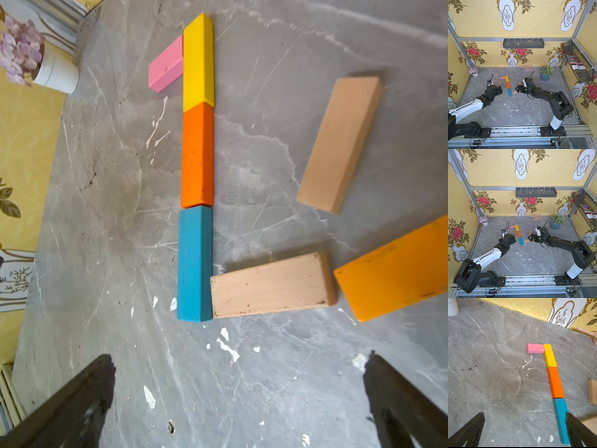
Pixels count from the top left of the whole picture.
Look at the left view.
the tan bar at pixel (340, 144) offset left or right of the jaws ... Right by 6.4 centimetres
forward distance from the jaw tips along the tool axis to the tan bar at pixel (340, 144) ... 9.5 centimetres
